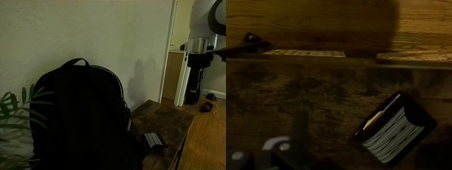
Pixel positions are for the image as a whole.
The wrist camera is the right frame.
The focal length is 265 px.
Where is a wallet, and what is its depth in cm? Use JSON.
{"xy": [396, 130], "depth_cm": 43.4}
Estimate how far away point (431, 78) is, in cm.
44.0
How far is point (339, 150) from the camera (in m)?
0.475
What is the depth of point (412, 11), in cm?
114.3
